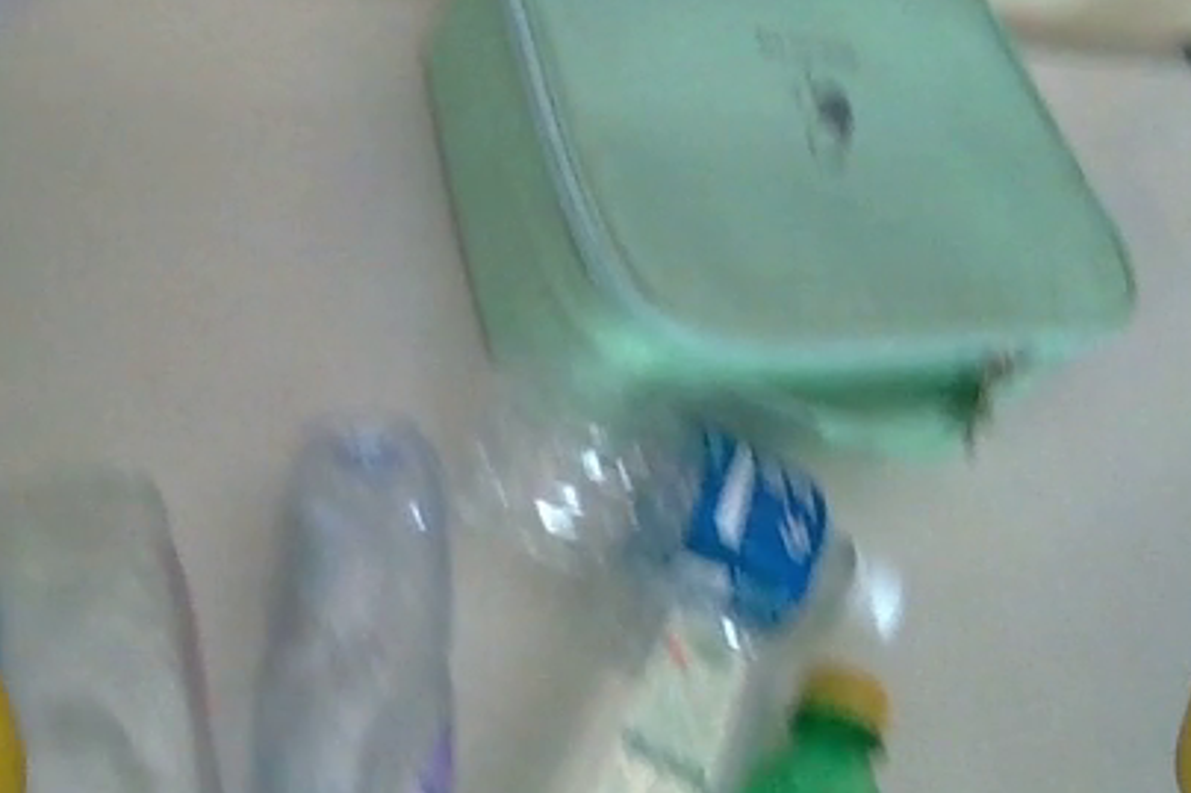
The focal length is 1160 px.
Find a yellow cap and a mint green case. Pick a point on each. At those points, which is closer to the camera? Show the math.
Yellow cap: pixel (847, 691), depth ≈ 37.3 cm
Mint green case: pixel (767, 181), depth ≈ 42.3 cm
Comparison: 37.3 < 42.3
Closer to the camera: yellow cap
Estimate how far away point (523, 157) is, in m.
0.407
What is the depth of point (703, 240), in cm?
39.2
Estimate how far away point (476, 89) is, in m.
0.445
